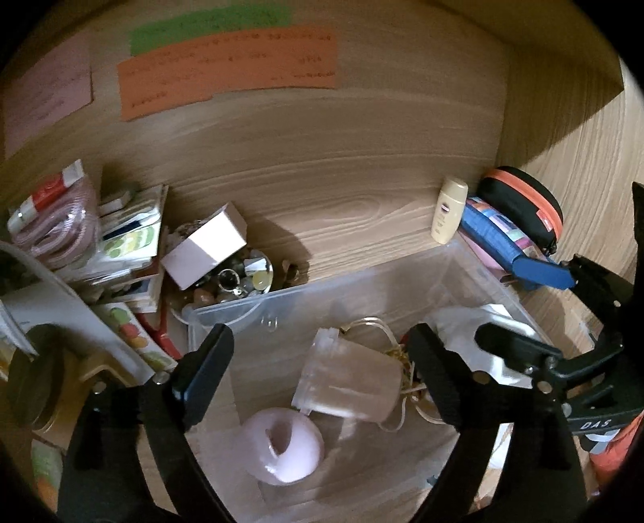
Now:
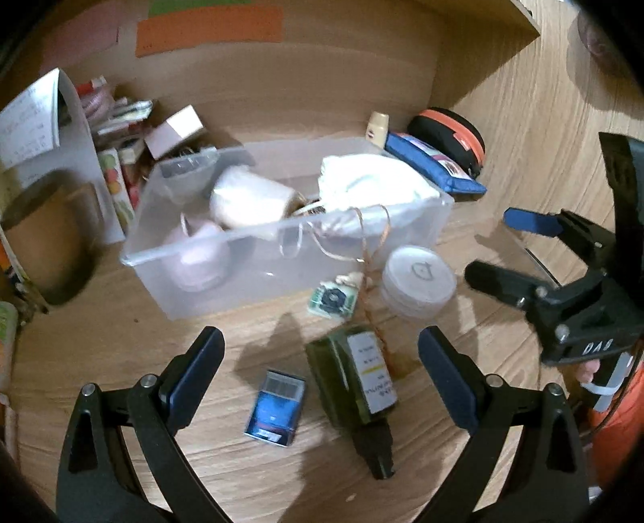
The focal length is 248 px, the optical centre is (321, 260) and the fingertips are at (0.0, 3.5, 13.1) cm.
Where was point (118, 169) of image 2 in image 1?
[135, 322]
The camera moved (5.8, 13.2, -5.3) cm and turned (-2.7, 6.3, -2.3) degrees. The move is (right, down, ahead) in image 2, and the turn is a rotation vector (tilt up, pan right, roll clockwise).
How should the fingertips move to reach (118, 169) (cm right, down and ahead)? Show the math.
In image 1: (135, 322)
Lens distortion: too large to triangulate
Depth ≈ 18.2 cm
Right of the camera ≈ -21.4 cm
Down from the camera ≈ -9.7 cm
From the fingertips = (right, down, depth) − fingertips = (-21.4, -9.7, 18.2) − (0.0, 3.5, 13.1) = (-21.4, -13.2, 5.1) cm
Would the fingertips close on that exact spot? no
